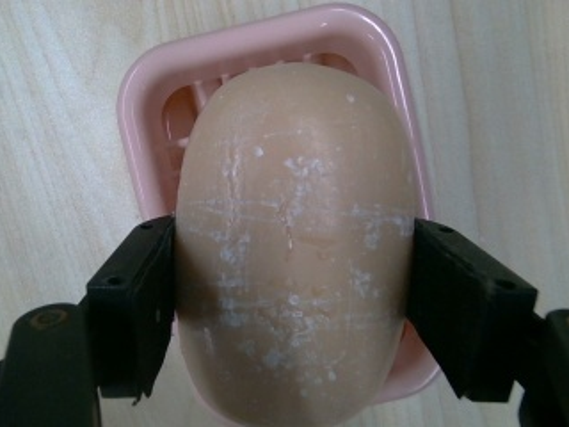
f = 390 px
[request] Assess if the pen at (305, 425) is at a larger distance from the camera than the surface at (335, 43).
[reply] Can't see any pen.
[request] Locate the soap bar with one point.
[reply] (299, 241)
